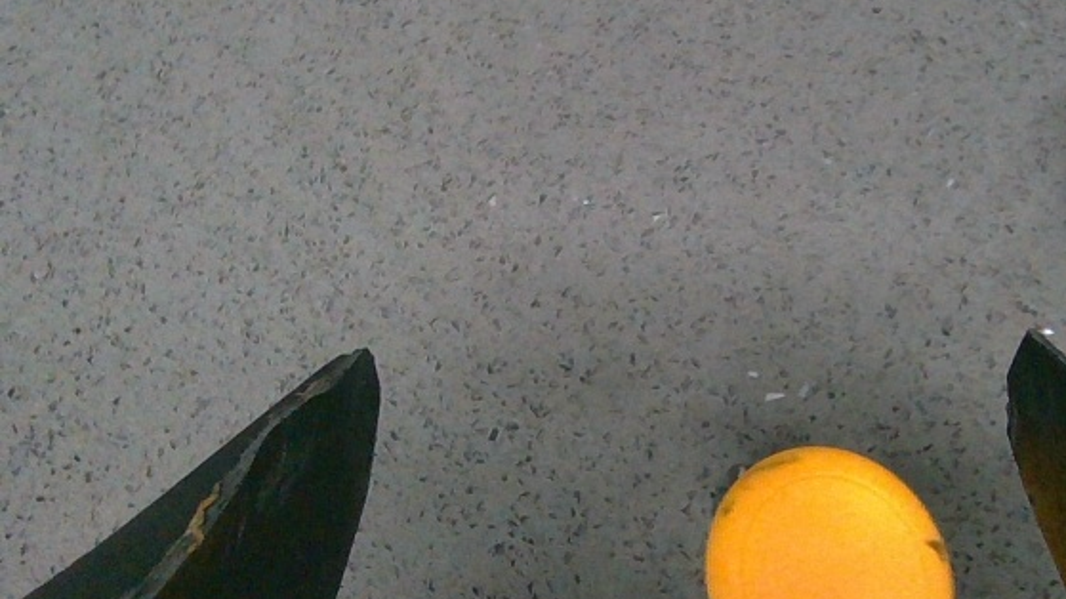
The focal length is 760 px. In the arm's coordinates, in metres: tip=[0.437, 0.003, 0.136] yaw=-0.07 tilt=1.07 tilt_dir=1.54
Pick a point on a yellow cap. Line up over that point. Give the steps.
Yellow cap: pixel (830, 554)
Spot straight below the gripper: (666, 497)
Error right in the image: about 0.023 m
Error up in the image: about -0.021 m
Image right, in the arm's axes = (cos(yaw), sin(yaw)) = (cos(-0.07), sin(-0.07)) = (0.998, -0.070)
Image up, in the arm's axes = (-sin(yaw), cos(yaw)) = (0.070, 0.998)
Move = error right * image right + error up * image up = 0.023 * (0.998, -0.070) + (-0.021) * (0.070, 0.998) = (0.021, -0.023) m
Goal = tip + move = (0.437, 0.003) + (0.021, -0.023) = (0.458, -0.020) m
Length of the move = sqrt(0.021^2 + (-0.023)^2) = 0.031 m
Lined up before moving (within 0.02 m)? 0.031 >= 0.02, so no
